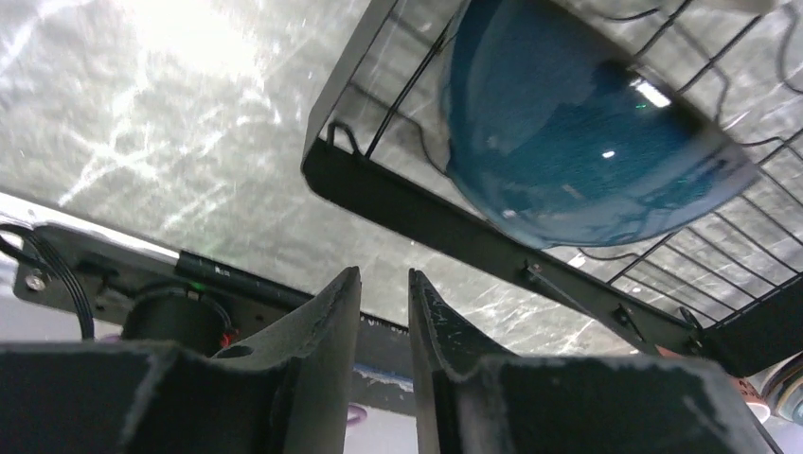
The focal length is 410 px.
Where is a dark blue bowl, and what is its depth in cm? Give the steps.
Pixel: (592, 163)
Opposite edges: (448, 49), (673, 229)
Span in the image = sqrt((673 - 448)**2 + (229 - 49)**2) = 288 px
Actual span ~ 10.8 cm
Distance from the camera = focal length * actual span / span in the image = 410 * 10.8 / 288 = 15.4 cm
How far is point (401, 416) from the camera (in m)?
0.45
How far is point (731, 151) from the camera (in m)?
0.13
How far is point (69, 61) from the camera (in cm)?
19.6
